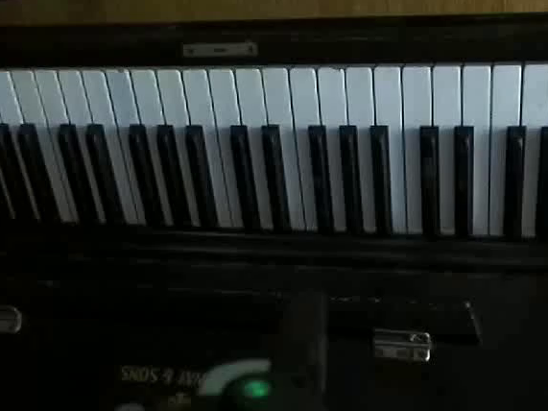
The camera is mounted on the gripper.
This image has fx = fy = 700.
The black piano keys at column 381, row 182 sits 59.7 centimeters from the camera.
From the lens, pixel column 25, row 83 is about 68.0 centimeters away.
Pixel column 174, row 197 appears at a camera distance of 67.5 centimeters.
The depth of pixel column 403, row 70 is 56.0 centimeters.
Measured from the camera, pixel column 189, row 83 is 62.9 centimeters away.
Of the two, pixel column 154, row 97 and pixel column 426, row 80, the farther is pixel column 154, row 97.
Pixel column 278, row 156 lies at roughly 62.2 centimeters from the camera.
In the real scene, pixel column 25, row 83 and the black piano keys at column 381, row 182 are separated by 33.3 centimeters, point to point.
